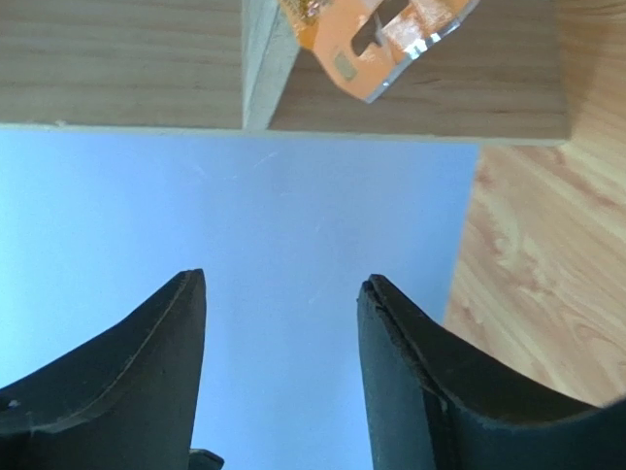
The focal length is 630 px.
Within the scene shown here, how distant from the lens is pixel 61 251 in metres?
0.58

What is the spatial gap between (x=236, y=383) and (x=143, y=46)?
16.55 inches

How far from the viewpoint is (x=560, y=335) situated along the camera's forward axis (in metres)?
0.43

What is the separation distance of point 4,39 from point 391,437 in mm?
349

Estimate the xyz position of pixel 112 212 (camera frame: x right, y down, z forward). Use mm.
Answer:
(-186, -21, 571)

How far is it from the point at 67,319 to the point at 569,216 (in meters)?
0.47

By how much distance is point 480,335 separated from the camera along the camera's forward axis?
1.772 ft

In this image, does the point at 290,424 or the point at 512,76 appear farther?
the point at 290,424

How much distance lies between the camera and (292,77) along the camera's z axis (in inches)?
15.02

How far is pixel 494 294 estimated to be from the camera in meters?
0.52

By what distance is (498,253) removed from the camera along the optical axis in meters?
0.51

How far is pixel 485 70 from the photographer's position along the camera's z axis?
0.41 metres

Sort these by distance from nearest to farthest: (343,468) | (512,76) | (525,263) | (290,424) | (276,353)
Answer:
(512,76) < (525,263) < (276,353) < (290,424) < (343,468)

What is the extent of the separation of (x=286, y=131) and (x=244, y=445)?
1.540 feet

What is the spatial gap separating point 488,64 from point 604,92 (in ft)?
0.24

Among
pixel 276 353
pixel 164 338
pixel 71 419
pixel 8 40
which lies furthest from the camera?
pixel 276 353

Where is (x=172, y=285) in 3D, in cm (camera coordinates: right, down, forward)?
(-3.0, 1.1, 13.3)

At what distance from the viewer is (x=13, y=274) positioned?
0.58 meters

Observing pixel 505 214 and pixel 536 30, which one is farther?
pixel 505 214

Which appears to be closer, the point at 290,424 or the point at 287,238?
the point at 287,238

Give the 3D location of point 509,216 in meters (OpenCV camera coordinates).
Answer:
(0.151, -0.015, 0.491)

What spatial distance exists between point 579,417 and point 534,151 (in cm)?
44.4

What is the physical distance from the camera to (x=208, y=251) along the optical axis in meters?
0.61
